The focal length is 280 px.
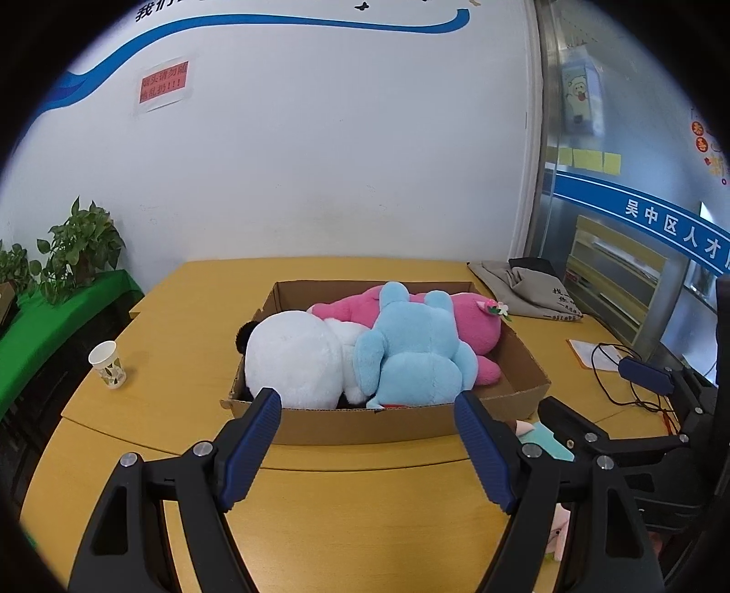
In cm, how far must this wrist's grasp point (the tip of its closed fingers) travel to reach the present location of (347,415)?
18.1

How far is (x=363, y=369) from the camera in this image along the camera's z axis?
339 millimetres

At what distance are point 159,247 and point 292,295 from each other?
741 millimetres

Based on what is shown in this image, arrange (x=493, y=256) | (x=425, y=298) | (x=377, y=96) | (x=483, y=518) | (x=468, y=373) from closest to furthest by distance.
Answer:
(x=483, y=518) < (x=468, y=373) < (x=425, y=298) < (x=377, y=96) < (x=493, y=256)

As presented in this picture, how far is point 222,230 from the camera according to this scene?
865mm

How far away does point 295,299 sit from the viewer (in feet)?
1.892

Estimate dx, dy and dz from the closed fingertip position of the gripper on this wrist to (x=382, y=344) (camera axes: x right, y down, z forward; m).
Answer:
(0.022, 0.000, 0.215)

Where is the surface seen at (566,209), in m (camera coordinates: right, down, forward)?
(0.743, -0.393, 0.783)

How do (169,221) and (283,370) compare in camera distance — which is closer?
(283,370)

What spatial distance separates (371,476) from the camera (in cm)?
30.1

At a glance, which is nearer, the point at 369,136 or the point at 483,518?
the point at 483,518

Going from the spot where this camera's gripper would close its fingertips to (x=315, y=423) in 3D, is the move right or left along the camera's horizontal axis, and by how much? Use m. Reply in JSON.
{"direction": "left", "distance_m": 0.055}

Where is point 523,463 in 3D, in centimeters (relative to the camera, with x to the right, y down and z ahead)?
(4.9, 4.5, 6.8)

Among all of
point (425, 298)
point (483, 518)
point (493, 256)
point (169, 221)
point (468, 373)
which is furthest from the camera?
point (493, 256)

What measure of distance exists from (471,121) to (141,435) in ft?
3.858

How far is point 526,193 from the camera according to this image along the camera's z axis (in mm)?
870

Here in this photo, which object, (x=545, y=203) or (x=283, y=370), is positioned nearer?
(x=283, y=370)

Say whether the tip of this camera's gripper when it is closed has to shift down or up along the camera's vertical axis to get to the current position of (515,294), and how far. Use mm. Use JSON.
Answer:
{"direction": "up", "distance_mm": 94}

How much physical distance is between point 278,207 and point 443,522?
0.926 metres

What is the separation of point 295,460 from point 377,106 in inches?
36.77

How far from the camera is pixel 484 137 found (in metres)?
0.767

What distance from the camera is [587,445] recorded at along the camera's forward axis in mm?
88

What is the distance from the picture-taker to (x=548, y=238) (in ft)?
2.995

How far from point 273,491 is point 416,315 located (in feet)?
0.930

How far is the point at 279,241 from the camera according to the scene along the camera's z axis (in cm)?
91.4

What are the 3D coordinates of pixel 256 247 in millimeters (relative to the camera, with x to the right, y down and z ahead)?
(-382, -241, 914)

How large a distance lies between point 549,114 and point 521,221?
1.565ft
